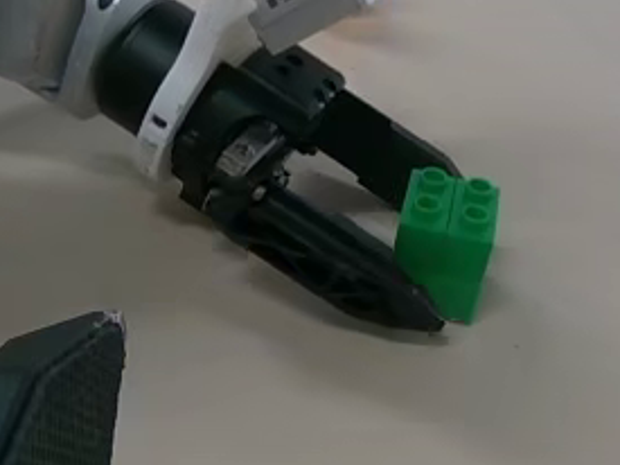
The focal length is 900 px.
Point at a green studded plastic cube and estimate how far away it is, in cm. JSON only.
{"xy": [447, 215], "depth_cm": 27.4}
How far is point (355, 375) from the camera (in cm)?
27.1
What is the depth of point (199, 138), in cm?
28.1
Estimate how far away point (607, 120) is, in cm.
39.9
